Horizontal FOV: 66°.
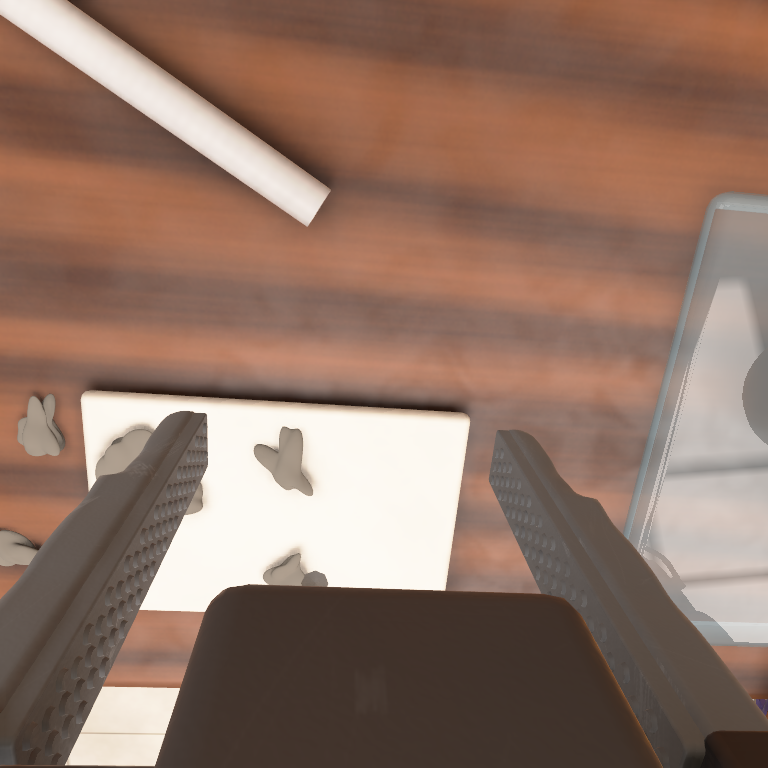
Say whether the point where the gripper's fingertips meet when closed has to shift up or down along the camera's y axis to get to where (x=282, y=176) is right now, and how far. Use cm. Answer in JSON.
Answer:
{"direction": "up", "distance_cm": 9.9}

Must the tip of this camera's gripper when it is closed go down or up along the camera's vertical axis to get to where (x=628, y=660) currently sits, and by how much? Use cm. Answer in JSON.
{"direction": "down", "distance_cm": 2.4}

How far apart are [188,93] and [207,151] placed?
2.1 centimetres

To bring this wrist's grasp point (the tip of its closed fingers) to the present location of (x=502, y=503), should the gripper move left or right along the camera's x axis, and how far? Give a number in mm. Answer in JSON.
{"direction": "right", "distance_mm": 41}

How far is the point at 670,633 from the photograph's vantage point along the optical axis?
9.2 cm

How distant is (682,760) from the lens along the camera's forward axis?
0.07m

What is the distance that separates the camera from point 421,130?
242mm

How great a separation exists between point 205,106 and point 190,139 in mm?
13

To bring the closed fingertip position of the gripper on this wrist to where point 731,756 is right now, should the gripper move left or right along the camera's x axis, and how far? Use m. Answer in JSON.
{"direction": "right", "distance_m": 0.051}

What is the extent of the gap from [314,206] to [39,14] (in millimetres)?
114

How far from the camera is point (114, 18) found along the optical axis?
0.732ft

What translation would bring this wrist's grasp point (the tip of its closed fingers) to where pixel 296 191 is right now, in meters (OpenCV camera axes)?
(-0.026, -0.094, 0.063)

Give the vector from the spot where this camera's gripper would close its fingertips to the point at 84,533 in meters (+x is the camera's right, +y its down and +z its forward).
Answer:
(-0.044, 0.008, -0.064)

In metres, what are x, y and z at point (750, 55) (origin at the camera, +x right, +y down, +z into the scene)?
(0.151, -0.135, 0.240)

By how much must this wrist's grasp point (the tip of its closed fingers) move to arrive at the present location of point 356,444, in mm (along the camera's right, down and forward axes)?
(-4, 10, 110)

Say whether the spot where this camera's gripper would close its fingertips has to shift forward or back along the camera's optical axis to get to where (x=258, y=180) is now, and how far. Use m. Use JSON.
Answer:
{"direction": "forward", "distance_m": 0.062}

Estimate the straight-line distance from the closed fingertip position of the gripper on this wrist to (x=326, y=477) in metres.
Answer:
0.12

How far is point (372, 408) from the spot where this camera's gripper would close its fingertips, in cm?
10.8

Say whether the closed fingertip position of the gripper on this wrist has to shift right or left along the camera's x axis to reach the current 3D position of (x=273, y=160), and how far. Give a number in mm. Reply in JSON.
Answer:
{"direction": "left", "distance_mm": 34}

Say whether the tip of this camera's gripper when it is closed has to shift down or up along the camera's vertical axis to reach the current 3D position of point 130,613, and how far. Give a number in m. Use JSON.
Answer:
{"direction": "down", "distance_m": 0.023}
